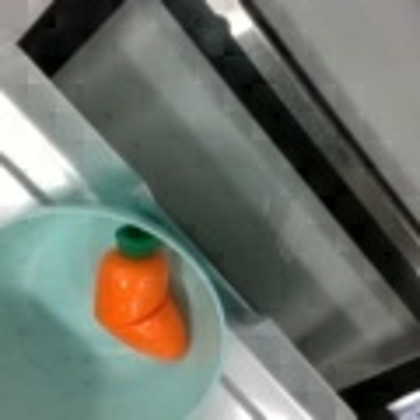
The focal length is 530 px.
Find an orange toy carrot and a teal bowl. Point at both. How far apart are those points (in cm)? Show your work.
Orange toy carrot: pixel (134, 302), depth ≈ 25.1 cm
Teal bowl: pixel (57, 362), depth ≈ 29.6 cm
Gap across the image ≈ 6.3 cm
Depth gap = 29.6 - 25.1 = 4.5 cm
Distance = √(gap across the image² + depth gap²) = √(6.3² + 4.5²) = 7.7 cm
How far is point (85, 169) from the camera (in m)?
0.264
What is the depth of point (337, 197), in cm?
29.1
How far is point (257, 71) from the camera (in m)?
0.260
